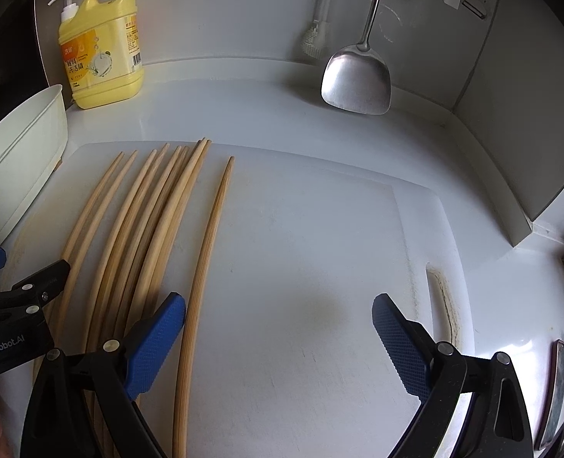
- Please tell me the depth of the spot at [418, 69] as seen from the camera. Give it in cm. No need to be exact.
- Looks like 28cm.
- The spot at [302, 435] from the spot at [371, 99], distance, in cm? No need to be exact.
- I'd say 34cm.
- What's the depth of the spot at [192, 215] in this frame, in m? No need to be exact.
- The spot at [192, 215] sits about 0.15m away.
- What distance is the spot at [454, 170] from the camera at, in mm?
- Roughly 255mm from the viewpoint.
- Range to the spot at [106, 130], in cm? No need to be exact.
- Close to 22cm.
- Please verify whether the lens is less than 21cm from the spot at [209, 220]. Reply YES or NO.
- YES
